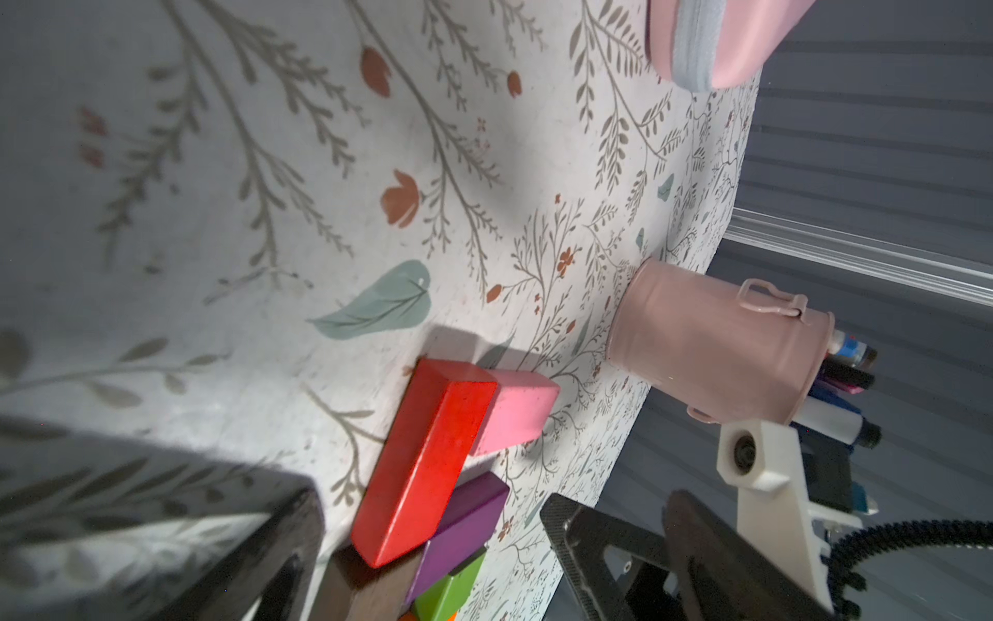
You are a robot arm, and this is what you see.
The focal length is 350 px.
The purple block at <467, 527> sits 65 mm from the gripper's fingertips.
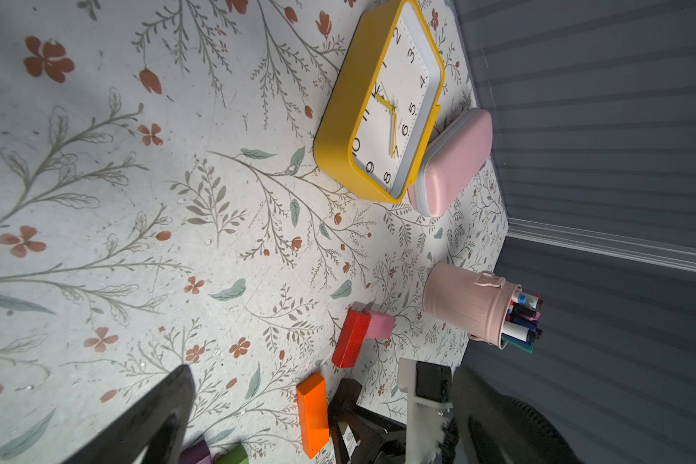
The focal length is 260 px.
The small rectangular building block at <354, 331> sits 208 mm from the gripper's fingertips.
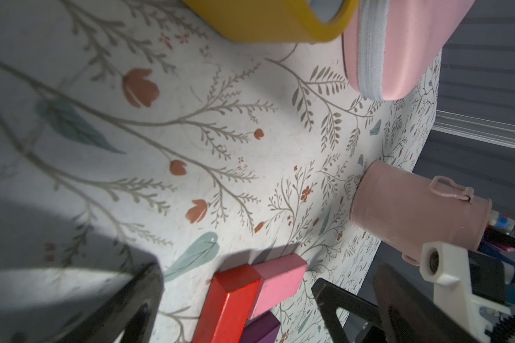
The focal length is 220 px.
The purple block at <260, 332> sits 111 mm from the gripper's fingertips.
